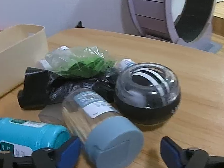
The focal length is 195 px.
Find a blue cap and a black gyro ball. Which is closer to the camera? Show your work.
Blue cap: at (105, 129), depth ≈ 15.0 cm
Black gyro ball: at (147, 94), depth ≈ 18.3 cm
Comparison: 15.0 < 18.3
Answer: blue cap
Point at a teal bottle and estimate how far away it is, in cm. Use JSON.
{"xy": [24, 135], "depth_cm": 15.1}
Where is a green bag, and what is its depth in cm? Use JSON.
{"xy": [84, 62], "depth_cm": 23.0}
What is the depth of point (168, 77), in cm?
19.1
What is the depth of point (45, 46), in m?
0.319
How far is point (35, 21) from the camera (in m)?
0.868
